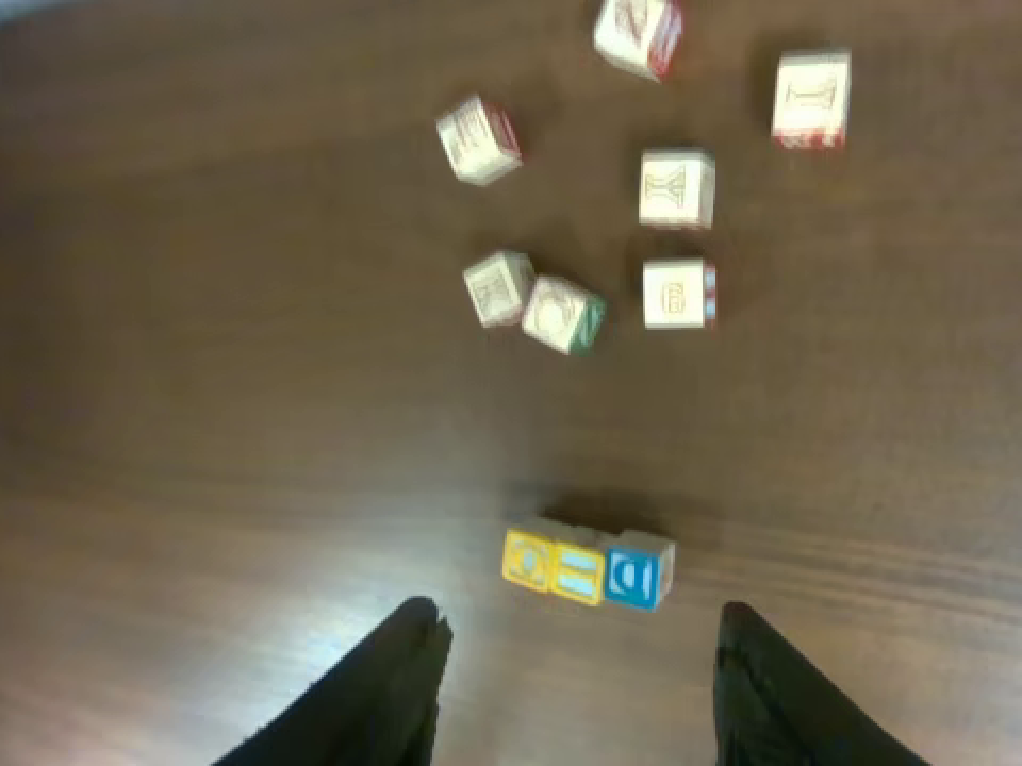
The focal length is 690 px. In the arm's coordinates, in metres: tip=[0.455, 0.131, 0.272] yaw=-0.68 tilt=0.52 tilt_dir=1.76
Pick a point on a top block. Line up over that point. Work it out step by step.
Top block: at (637, 30)
Going straight down, the gripper lands at: (799, 400)
Error right in the picture ≈ -0.076 m
Error up in the picture ≈ 0.180 m
Picture right, in the arm's axes = (cos(yaw), sin(yaw)) = (cos(-0.68), sin(-0.68)) = (0.778, -0.629)
Picture up, in the arm's axes = (-sin(yaw), cos(yaw)) = (0.629, 0.778)
Move = error right × picture right + error up × picture up = -0.076 × (0.778, -0.629) + 0.180 × (0.629, 0.778) = (0.054, 0.188) m
Goal = tip + move = (0.455, 0.131) + (0.054, 0.188) = (0.509, 0.319) m
Distance to move = √(0.054² + 0.188²) = 0.196 m
Lined up already (within 0.02 m)? 0.196 ≥ 0.02, so no
